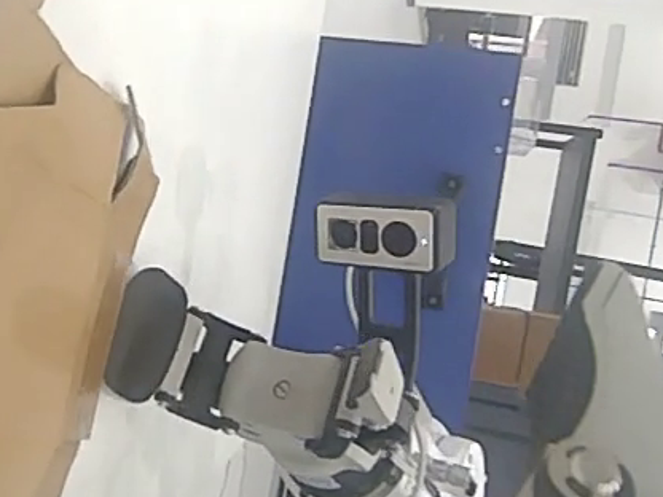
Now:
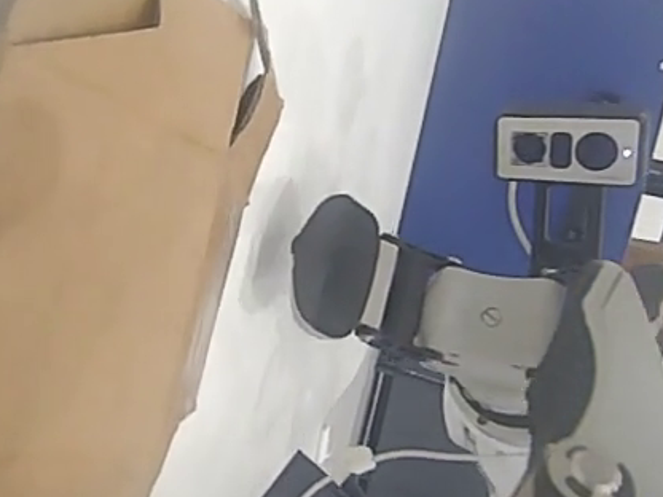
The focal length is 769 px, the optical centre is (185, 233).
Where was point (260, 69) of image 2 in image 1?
[137, 149]
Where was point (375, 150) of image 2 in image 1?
[243, 237]
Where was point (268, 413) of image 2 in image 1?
[165, 463]
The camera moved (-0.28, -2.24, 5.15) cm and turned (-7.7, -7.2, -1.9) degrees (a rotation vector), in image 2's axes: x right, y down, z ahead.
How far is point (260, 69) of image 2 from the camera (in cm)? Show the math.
In image 1: (137, 149)
Lens distortion: small
With the camera's turn undone = (137, 149) rotated by (7.7, 7.2, 1.9) degrees = (239, 42)
Shift in y = 42 - 69 = -27 px
Pixels from centre = 42 - 233 = -191 px
Depth = (focal length * move down - pixels from centre * move ahead) / shift = (769 * (-2.24) - (-191) * 5.15) / (-27) = (-1722.56 - (-983.65)) / (-27) = -738.91 / (-27) = 27.4 cm
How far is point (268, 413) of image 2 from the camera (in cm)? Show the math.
In image 1: (165, 463)
Lens distortion: small
With the camera's turn undone = (165, 463) rotated by (7.7, 7.2, 1.9) degrees = (255, 356)
Shift in y = 356 - 413 = -57 px
Pixels from centre = 356 - 233 = 123 px
Depth = (focal length * move down - pixels from centre * move ahead) / shift = (769 * (-2.24) - 123 * 5.15) / (-57) = (-1722.56 - 633.45) / (-57) = -2356.01 / (-57) = 41.3 cm
